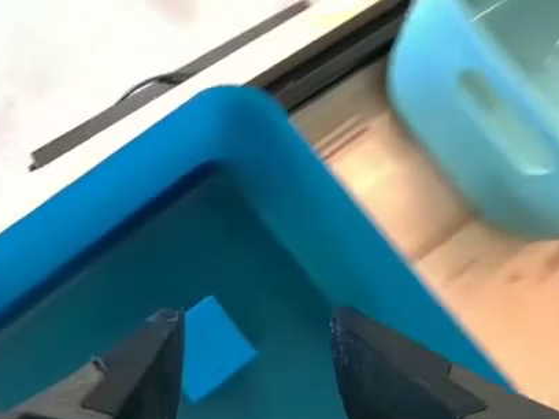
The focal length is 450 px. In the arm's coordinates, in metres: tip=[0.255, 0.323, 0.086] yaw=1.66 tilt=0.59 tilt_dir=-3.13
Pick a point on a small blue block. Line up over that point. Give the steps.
Small blue block: at (215, 351)
Where the gripper would land: (243, 339)
Gap right in the image ≈ -0.010 m
Gap up in the image ≈ -0.005 m
Image right, in the arm's axes = (cos(yaw), sin(yaw)) = (cos(1.66), sin(1.66)) = (-0.089, 0.996)
Image up, in the arm's axes = (-sin(yaw), cos(yaw)) = (-0.996, -0.089)
Move = gap right · image right + gap up · image up = -0.010 · (-0.089, 0.996) + (-0.005) · (-0.996, -0.089) = (0.006, -0.010) m
Goal = tip + move = (0.255, 0.323) + (0.006, -0.010) = (0.261, 0.313) m
Distance to move = √(0.006² + (-0.010)²) = 0.012 m
Lined up to begin with (within 0.02 m)? 0.012 < 0.02, so yes
